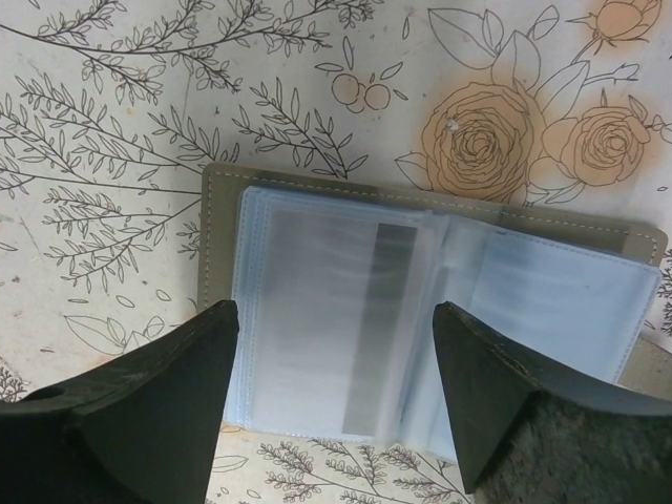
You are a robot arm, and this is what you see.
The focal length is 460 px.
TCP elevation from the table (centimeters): 2.1
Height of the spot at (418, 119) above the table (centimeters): 0.0
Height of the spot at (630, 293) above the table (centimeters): 2.2
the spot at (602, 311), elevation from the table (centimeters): 2.1
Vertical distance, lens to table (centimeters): 15.6
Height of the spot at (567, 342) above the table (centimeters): 2.0
